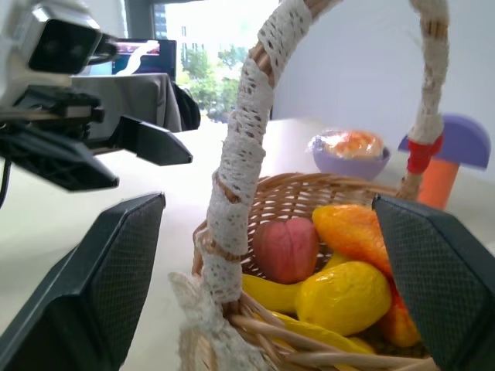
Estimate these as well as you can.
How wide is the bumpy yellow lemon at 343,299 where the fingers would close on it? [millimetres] 44mm
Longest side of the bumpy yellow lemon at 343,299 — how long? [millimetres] 68mm
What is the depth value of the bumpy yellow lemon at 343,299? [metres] 0.202m
